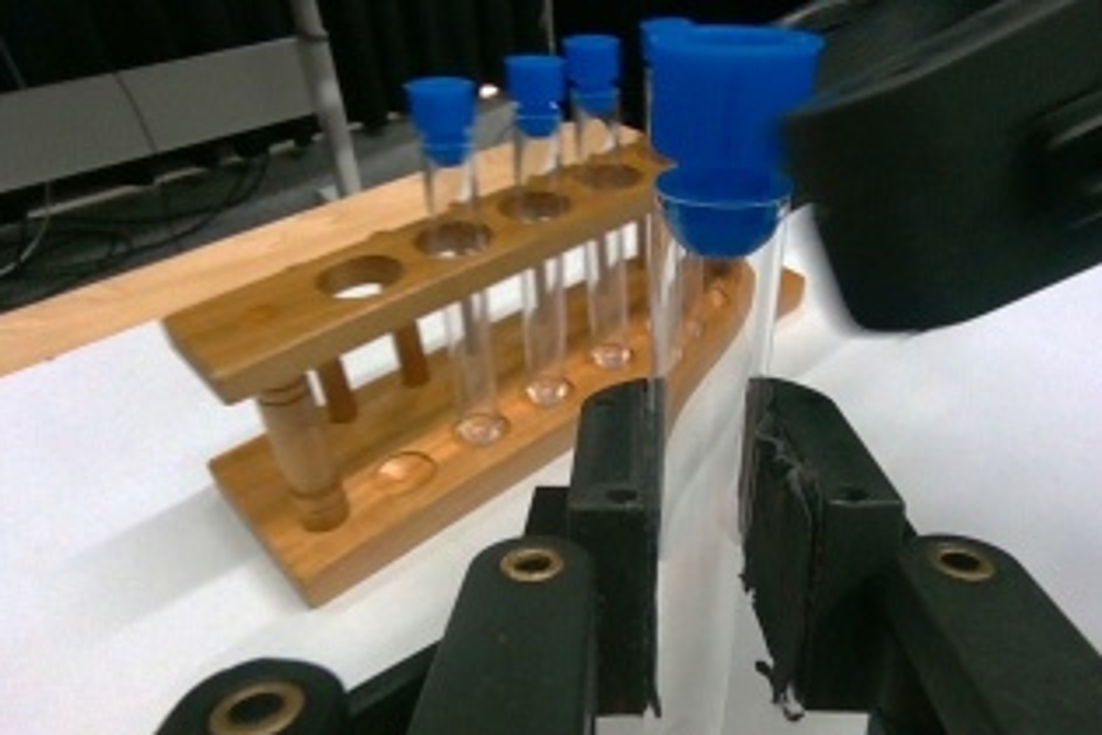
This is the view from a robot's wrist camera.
Report the longest visible dimension of the blue cap at column 442, row 96.
A) 1.0 centimetres
B) 2.1 centimetres
C) 0.5 centimetres
Answer: B
Am I right that the blue cap at column 442, row 96 is wider than 3 centimetres?
A) No
B) Yes
Answer: A
How far is the blue cap at column 442, row 96 from me, looking through this camera?
A) 19.2 centimetres
B) 13.2 centimetres
Answer: A
